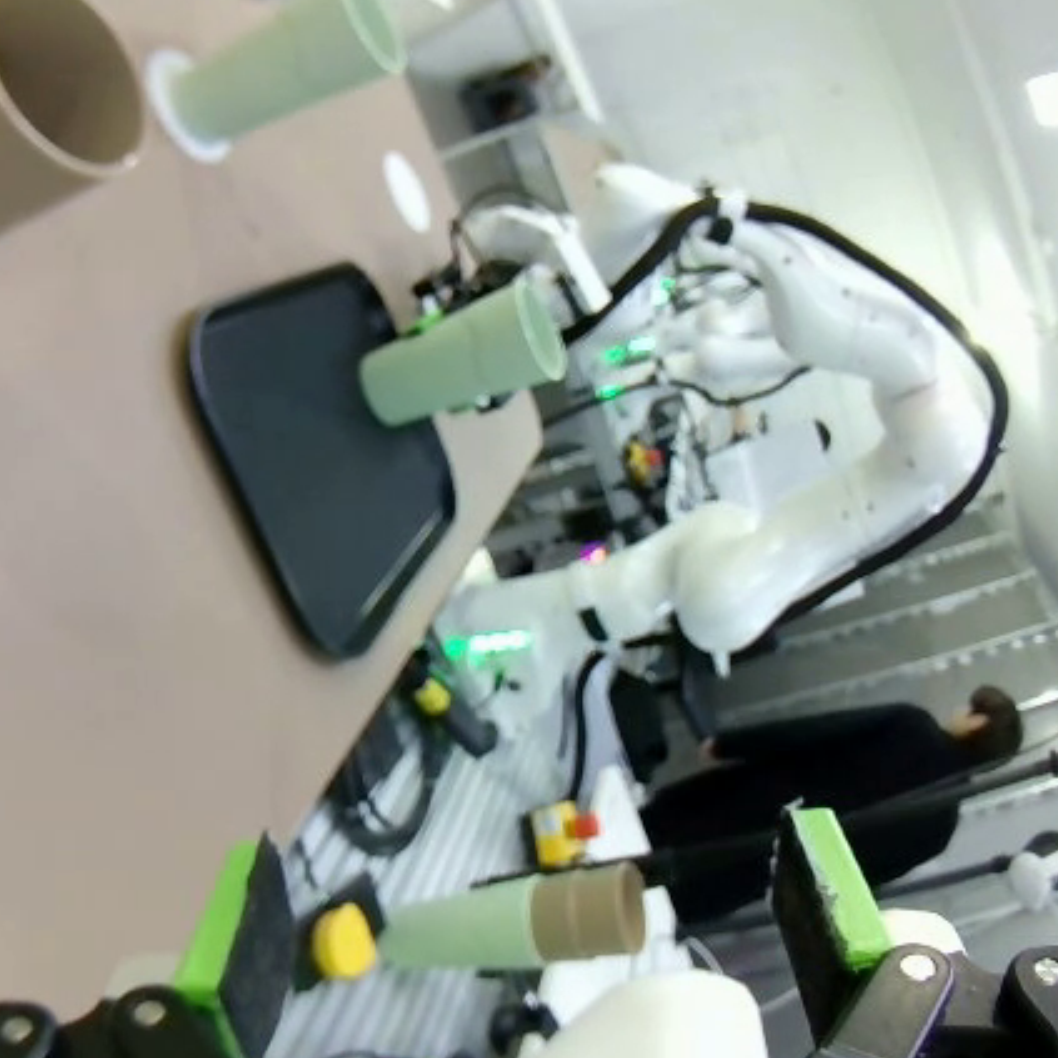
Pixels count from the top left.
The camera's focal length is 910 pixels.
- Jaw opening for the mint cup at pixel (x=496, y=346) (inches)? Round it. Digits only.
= 3
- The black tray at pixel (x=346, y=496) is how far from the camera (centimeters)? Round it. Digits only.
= 71
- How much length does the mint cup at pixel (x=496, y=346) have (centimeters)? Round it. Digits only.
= 17
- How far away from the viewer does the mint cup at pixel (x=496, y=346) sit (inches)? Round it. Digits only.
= 29
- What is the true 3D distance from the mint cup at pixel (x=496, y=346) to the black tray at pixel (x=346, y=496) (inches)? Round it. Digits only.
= 7
